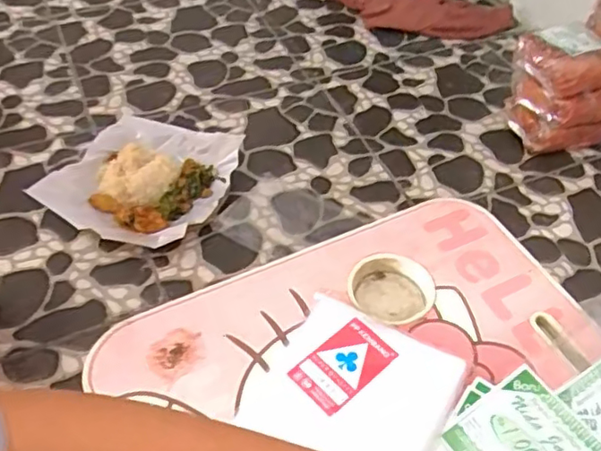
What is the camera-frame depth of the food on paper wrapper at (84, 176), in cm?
89.7
